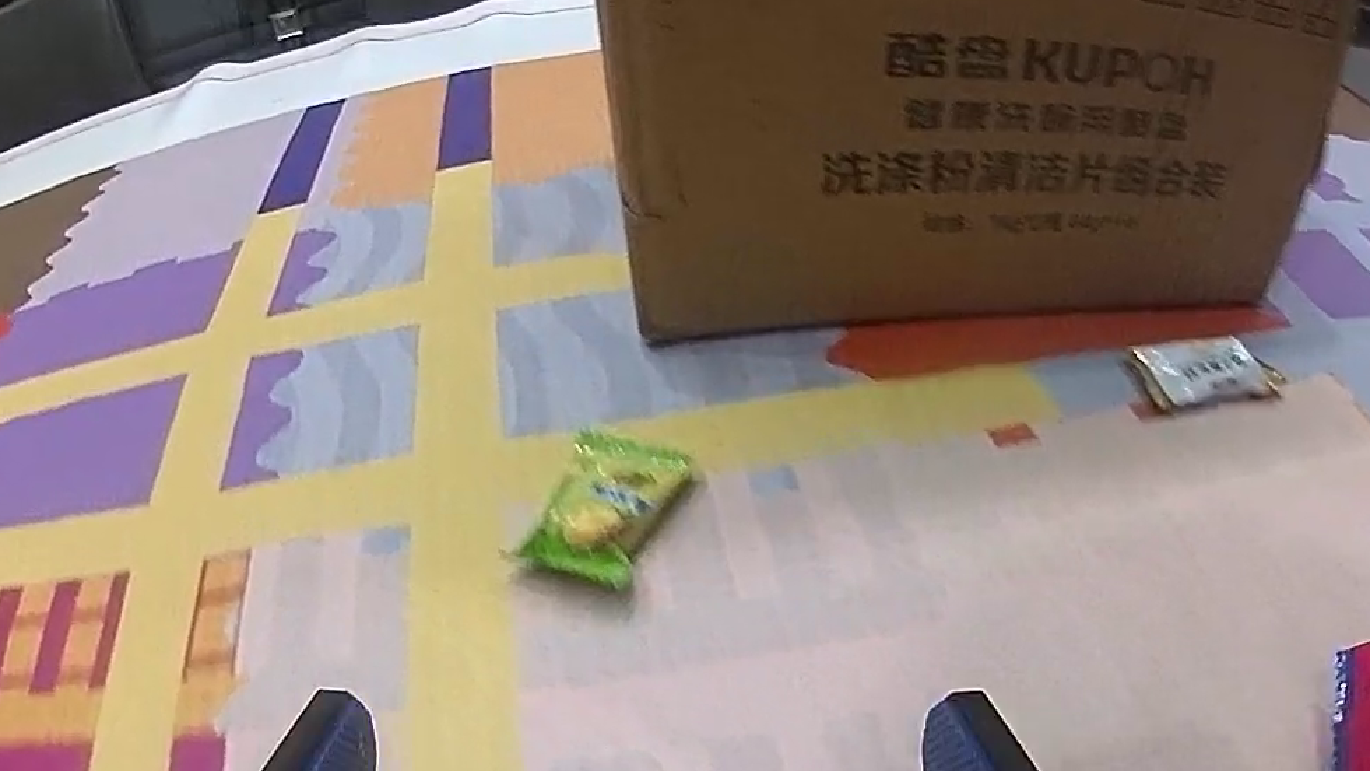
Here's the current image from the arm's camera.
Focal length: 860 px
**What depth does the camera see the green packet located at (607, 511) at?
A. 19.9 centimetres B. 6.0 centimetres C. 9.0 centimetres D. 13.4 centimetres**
A. 19.9 centimetres

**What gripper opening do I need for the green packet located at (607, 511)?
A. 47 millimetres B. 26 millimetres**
B. 26 millimetres

